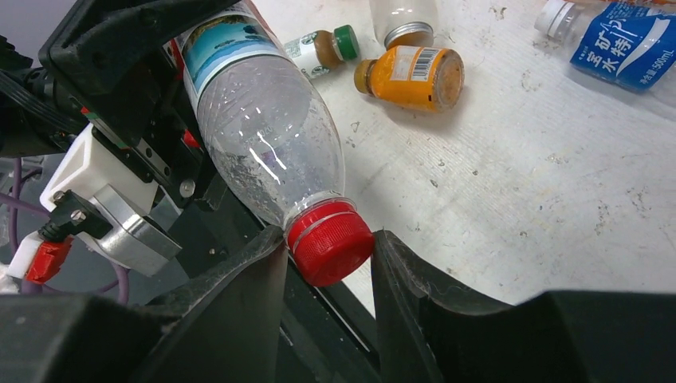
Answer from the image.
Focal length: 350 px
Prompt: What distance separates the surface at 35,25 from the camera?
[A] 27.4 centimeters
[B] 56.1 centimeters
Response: B

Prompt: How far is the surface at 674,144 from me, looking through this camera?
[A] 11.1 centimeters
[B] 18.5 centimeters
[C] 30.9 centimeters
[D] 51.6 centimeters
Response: C

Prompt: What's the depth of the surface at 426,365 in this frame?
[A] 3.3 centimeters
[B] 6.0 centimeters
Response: B

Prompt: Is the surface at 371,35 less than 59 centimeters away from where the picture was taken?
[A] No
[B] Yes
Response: B

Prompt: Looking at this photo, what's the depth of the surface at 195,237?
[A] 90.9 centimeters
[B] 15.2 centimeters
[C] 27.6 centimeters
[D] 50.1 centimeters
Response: D

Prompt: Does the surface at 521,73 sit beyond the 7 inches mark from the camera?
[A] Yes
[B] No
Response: A

